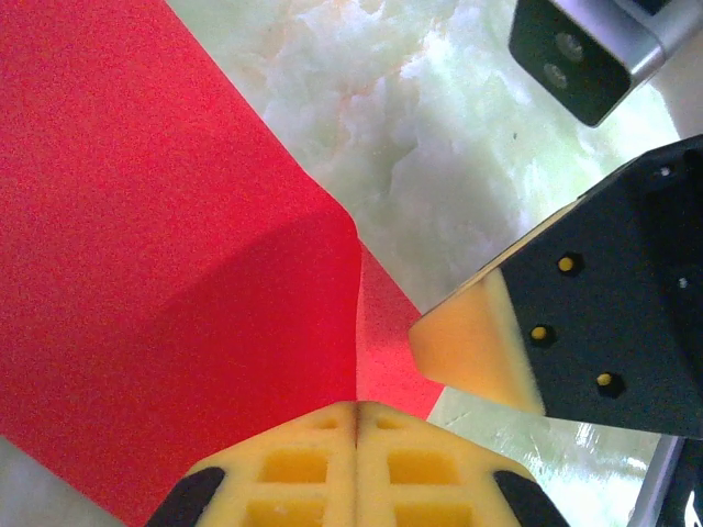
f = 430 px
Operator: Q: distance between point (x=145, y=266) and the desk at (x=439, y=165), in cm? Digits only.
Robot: 11.8
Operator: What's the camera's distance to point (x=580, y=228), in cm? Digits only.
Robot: 9.6
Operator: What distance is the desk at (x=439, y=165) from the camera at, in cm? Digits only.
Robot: 17.5
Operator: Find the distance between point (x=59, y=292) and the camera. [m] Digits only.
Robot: 0.097
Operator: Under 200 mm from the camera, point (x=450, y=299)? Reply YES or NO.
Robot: YES
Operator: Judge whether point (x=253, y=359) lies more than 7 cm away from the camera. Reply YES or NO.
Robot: YES
